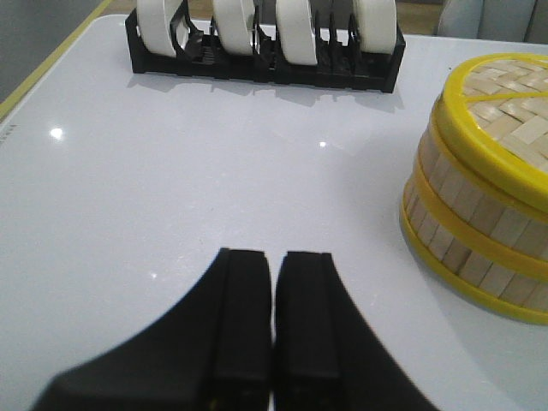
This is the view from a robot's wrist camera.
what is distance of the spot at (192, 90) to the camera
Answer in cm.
63.0
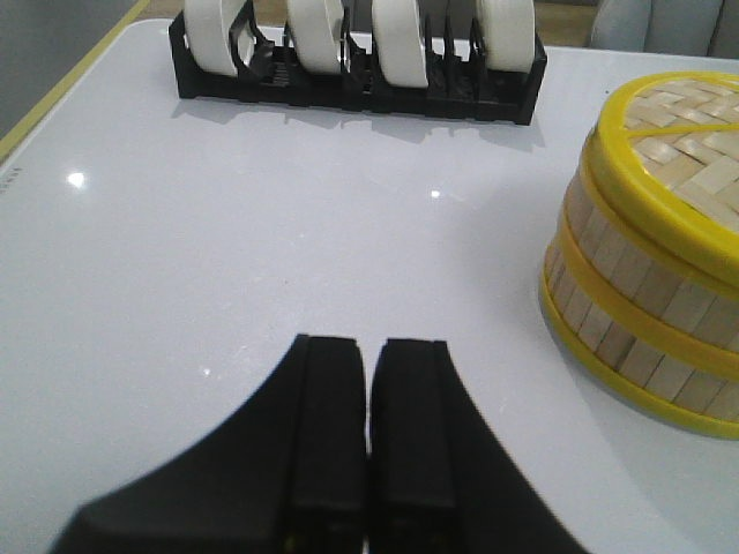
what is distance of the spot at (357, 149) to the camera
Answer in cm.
60.1
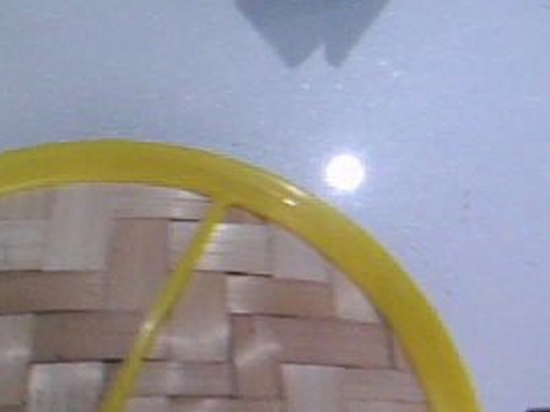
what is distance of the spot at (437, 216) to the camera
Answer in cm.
45.5
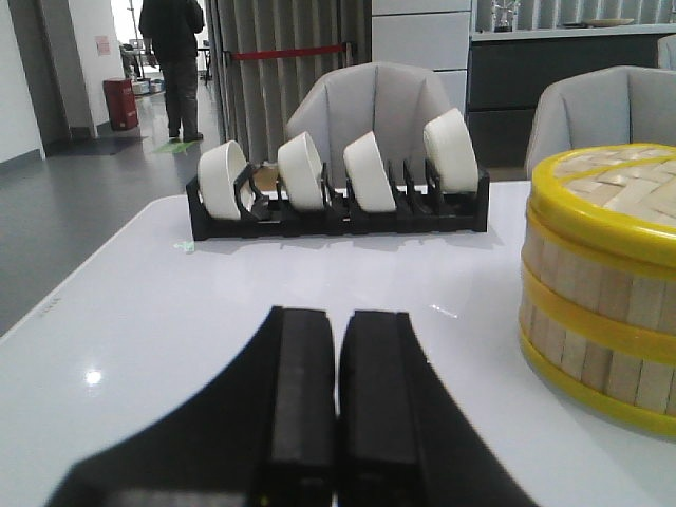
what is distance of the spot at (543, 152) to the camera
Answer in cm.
100.9
